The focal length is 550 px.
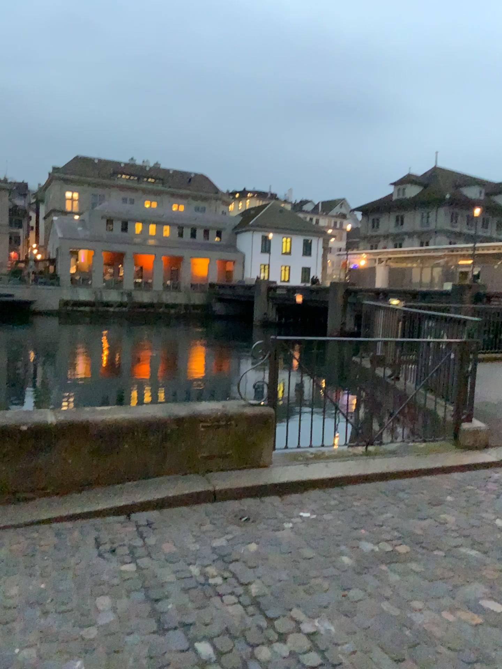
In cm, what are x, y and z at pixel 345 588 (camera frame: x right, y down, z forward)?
(46, 126, 267)

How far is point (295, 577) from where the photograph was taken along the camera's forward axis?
2764 mm

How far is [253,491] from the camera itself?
405 centimetres

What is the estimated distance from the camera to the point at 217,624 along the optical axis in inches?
92.2

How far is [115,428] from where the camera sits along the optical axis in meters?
4.00

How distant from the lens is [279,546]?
3.13 m

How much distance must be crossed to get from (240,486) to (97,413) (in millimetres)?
1176

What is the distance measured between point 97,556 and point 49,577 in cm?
29

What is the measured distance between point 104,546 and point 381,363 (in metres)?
2.90

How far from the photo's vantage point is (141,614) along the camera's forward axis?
7.88 feet

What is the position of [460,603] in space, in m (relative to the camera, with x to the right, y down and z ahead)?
(0.97, 1.28, 2.56)

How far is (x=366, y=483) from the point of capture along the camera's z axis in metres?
4.29

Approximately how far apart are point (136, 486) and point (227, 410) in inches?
34.6

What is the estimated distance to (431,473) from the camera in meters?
4.61

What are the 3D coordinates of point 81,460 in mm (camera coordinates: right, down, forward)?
(-1192, 937, 3906)

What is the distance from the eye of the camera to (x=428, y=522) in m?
3.52

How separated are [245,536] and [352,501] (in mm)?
958
